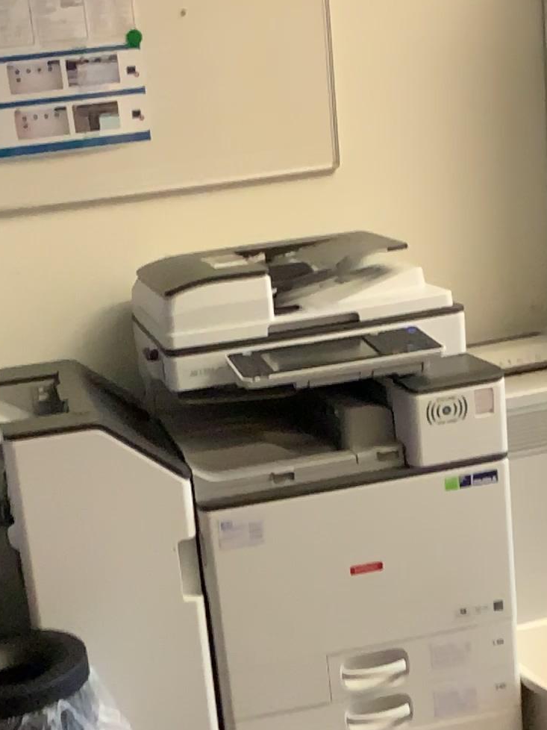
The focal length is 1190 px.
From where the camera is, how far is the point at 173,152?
103 inches

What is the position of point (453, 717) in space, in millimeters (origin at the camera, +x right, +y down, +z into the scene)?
(346, 678, 2273)

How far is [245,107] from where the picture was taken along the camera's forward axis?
2.65m

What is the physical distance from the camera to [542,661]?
2495mm

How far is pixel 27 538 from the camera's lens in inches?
78.5

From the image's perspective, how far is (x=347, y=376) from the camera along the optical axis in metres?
2.18

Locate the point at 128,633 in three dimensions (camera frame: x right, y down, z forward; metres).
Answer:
(-0.26, 0.48, 2.08)

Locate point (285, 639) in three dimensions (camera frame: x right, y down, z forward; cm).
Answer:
(2, 50, 214)

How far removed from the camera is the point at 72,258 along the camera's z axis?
261 cm

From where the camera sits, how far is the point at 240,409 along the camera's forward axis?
2.38 metres

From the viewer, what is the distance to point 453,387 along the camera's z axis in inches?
86.3

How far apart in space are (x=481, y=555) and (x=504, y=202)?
0.99 m

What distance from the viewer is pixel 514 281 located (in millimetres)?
2894
